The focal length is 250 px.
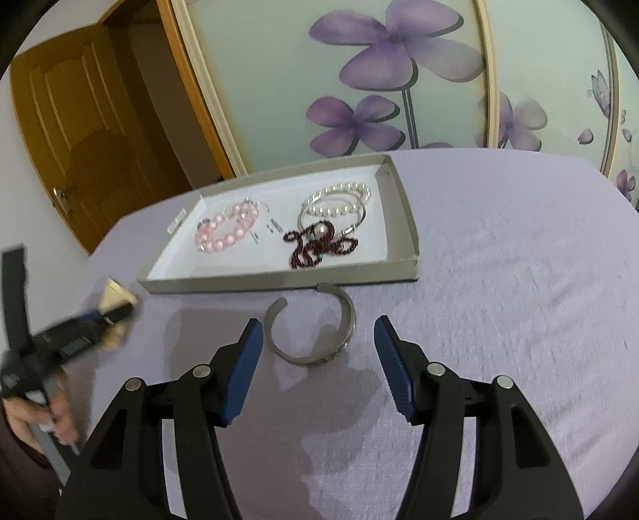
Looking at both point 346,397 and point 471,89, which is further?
point 471,89

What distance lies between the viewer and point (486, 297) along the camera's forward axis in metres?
0.152

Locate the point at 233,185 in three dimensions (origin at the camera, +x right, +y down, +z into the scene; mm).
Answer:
(-129, -112, 345)

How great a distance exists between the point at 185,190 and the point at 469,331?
2.087m

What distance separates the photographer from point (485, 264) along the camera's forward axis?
172 millimetres

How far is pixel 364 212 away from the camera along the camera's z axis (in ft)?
0.796

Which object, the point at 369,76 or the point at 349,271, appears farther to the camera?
the point at 369,76

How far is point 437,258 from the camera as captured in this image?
0.191 m

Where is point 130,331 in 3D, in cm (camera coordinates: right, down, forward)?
(-21.5, 8.2, 21.1)

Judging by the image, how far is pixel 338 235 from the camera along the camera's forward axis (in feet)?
0.761

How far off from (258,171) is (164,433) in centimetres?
76.9

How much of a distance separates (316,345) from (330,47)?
2.223ft

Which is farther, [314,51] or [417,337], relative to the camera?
[314,51]

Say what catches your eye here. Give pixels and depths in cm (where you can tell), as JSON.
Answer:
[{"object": "lilac cloth", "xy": [499, 260], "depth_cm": 17.0}, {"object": "tray", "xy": [279, 282], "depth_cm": 19.5}, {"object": "wooden door", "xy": [72, 131]}, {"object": "watch", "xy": [116, 297], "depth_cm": 18.6}, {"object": "silver cuff bangle", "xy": [315, 360]}]

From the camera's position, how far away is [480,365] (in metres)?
0.121

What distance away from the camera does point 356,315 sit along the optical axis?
0.173 metres

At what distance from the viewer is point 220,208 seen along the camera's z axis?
0.342m

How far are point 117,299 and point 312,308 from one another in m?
0.200
